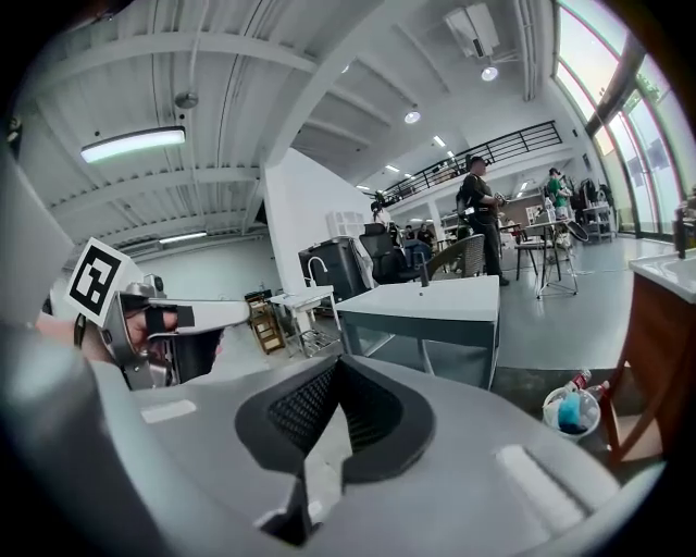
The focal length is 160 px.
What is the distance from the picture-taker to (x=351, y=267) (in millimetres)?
2114

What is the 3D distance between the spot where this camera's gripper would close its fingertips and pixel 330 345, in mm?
1571

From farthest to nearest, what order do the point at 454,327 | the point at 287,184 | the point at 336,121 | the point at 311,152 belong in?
the point at 311,152 → the point at 336,121 → the point at 287,184 → the point at 454,327

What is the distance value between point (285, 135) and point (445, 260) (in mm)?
2091

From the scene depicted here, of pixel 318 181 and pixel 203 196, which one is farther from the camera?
pixel 318 181

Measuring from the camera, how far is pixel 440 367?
0.627 meters

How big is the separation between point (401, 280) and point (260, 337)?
2.029 meters

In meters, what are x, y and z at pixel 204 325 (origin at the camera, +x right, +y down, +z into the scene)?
(-0.126, 0.047, 0.120)

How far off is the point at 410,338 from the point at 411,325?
0.518 meters

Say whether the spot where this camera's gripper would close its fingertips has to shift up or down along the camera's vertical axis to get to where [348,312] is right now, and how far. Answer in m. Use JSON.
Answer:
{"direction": "down", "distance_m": 0.140}

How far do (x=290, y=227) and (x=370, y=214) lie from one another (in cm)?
294.8

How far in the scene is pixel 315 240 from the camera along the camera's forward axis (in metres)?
3.281

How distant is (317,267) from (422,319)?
184.0 cm

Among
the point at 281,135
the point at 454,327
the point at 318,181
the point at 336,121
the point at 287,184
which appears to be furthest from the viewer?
the point at 336,121

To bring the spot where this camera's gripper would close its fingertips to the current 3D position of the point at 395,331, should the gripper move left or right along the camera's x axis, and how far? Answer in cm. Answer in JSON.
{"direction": "right", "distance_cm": 20.9}

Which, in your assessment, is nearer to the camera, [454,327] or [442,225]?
[454,327]

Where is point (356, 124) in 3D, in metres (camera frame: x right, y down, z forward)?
(0.508, -5.813, 5.059)

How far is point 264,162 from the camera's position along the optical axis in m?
1.920

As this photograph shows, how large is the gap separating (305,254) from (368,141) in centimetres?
665.9

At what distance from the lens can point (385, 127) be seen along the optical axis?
531.8cm

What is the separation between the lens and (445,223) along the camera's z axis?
5419 mm

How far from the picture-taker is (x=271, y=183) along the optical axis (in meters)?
1.962

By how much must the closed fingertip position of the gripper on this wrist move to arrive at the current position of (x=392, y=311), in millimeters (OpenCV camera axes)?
(188, 86, 481)

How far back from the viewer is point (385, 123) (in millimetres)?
5093

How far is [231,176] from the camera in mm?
2019

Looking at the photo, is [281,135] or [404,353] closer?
[404,353]

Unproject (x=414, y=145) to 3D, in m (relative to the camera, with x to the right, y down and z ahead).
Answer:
(2.690, -4.841, 4.935)
